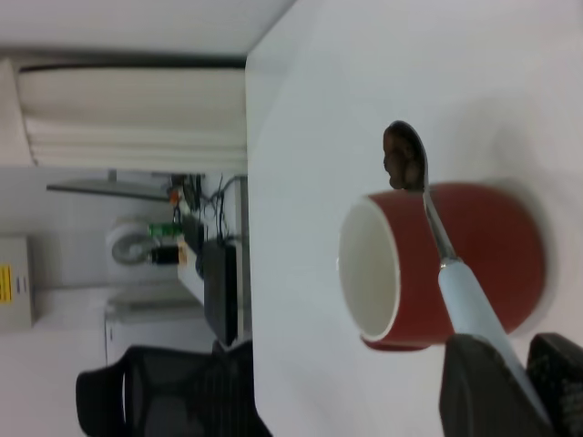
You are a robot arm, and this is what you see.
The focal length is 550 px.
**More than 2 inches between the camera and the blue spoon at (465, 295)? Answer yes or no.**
Yes.

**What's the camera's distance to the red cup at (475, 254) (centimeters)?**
27.2 centimeters.

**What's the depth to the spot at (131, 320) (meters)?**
2.749 meters.

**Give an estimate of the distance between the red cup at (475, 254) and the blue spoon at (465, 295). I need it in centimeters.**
14.3 centimeters.

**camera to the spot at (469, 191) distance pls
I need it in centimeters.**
29.5 centimeters.

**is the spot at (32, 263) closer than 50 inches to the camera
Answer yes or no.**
No.

